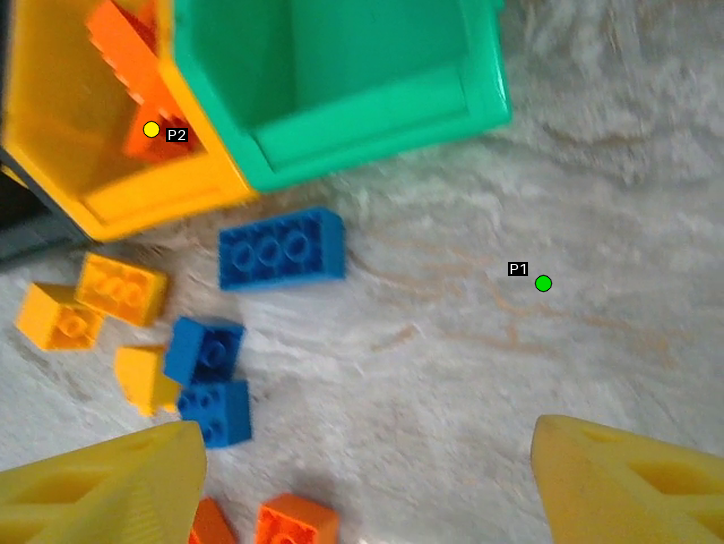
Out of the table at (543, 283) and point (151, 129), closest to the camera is the table at (543, 283).
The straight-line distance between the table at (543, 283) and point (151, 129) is 22.0 cm.
